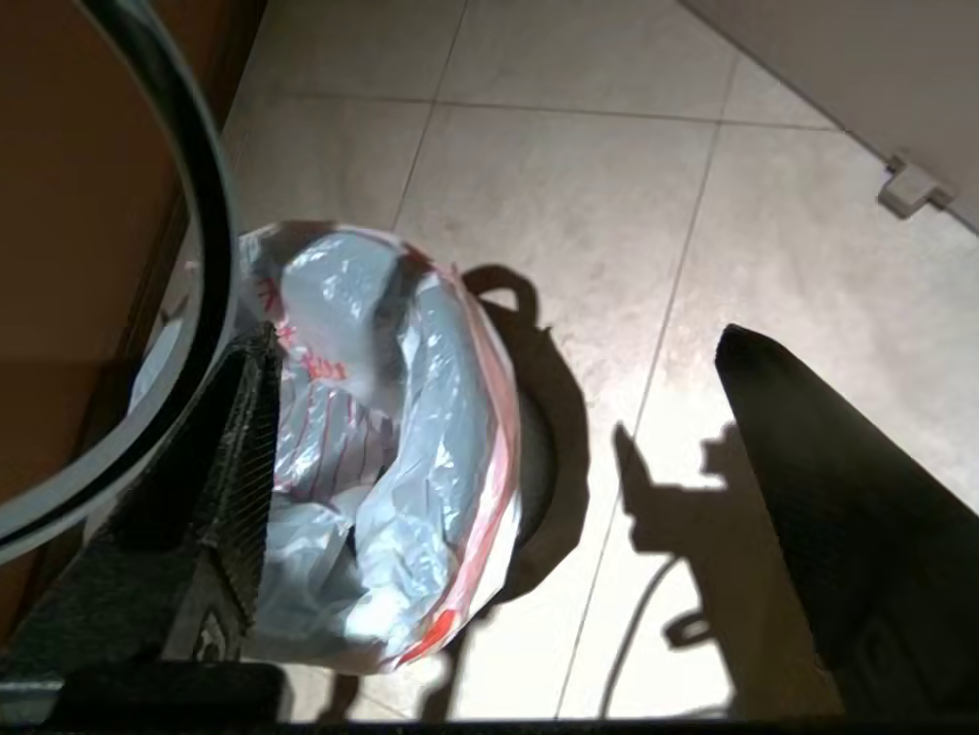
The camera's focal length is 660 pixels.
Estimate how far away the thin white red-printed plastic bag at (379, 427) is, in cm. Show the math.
Physical size ≈ 25.2 cm
Edge pixels: (377, 232), (383, 669)
Size in pixels = √((383 − 377)² + (669 − 232)²) = 437 px
Distance = focal length × physical size / size in pixels = 660 × 25.2 / 437 = 38.1 cm
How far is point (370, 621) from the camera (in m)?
0.358
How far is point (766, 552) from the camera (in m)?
0.523
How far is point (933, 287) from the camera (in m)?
0.509
